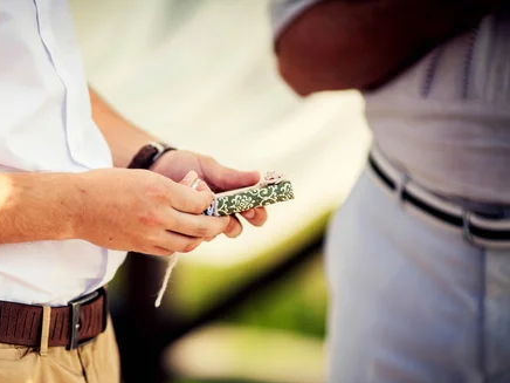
### how far apart the green floral patterned box at (252, 196) and the black wristwatch at (149, 155)
[A] 3 in
[B] 6 in
[B]

### Taking depth into account, what's the distance between the belt buckle at (77, 316) and the spot at pixel (345, 371)?
[A] 9 in
[B] 19 in
[B]

### How far is the black wristwatch from where the picture was taken?
[A] 28 in
[B] 42 in
[C] 97 in
[D] 64 in
[B]

